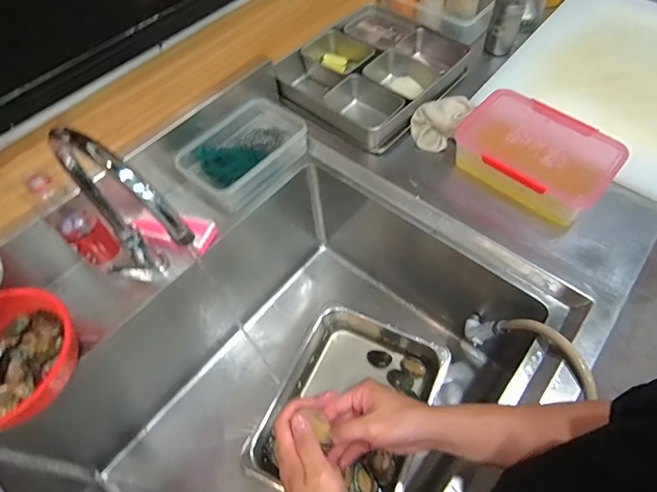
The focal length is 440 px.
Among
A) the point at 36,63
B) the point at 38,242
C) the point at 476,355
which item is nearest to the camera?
the point at 38,242

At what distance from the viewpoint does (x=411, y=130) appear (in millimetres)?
857

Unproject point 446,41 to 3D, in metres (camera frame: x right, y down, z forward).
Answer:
(0.258, -0.446, 0.933)

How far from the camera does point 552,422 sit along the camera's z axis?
1.381 ft

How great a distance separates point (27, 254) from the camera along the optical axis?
0.795 meters

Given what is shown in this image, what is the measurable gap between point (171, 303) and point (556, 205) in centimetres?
76.2

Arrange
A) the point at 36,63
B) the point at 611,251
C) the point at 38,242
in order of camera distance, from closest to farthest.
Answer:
the point at 611,251 → the point at 38,242 → the point at 36,63

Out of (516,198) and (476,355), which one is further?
(476,355)

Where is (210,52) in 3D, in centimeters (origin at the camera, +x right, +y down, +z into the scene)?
(-21.0, -34.7, 80.1)

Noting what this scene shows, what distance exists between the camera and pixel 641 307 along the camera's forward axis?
1519 mm

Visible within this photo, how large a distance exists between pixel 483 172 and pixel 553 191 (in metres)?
0.145

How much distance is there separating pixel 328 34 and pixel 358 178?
0.374 m

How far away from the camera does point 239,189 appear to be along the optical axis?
2.619 ft

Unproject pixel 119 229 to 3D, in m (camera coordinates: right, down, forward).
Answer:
(-0.300, -0.024, 0.663)

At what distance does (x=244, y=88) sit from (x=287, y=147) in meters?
0.184

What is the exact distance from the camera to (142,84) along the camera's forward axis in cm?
72.6

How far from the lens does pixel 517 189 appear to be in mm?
749

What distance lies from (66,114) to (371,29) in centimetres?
64.1

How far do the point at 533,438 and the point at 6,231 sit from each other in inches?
29.14

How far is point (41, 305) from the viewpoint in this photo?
68.3 cm

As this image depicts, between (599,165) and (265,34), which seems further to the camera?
(265,34)

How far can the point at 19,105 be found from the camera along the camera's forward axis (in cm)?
59.2

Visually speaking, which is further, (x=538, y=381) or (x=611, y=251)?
(x=611, y=251)
